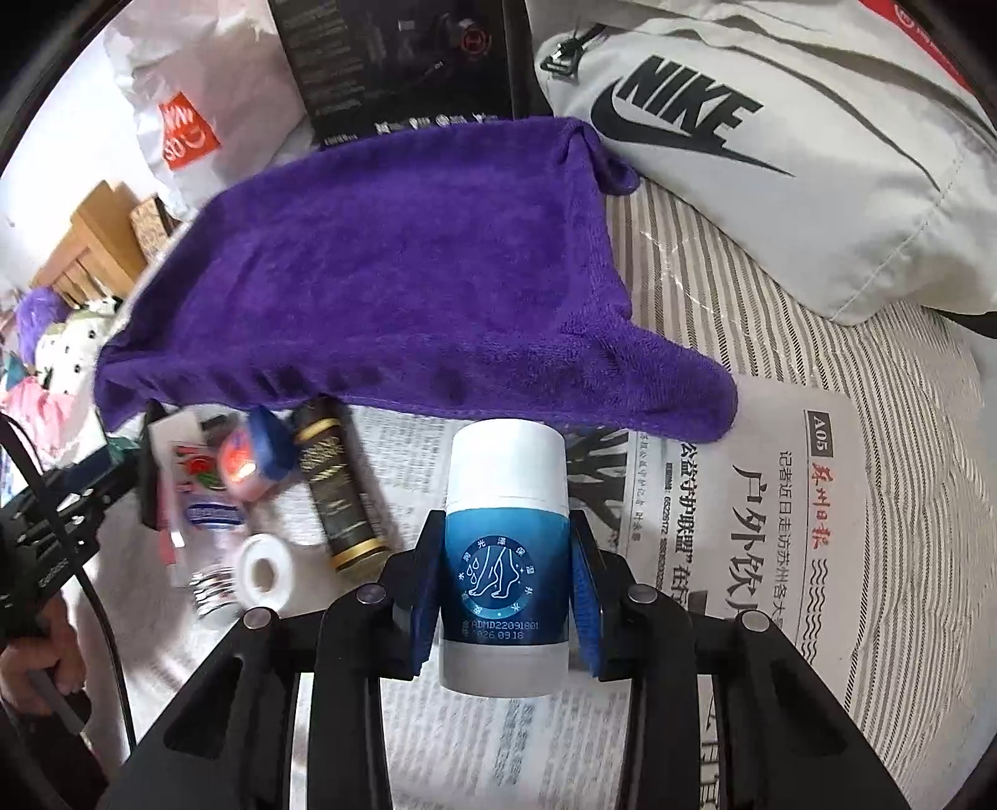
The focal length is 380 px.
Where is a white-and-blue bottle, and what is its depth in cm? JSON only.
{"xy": [506, 566], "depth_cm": 8.8}
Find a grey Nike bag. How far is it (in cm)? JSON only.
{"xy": [759, 144], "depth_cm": 12.1}
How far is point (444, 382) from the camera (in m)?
0.13
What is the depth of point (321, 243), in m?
0.21
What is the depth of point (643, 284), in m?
0.18
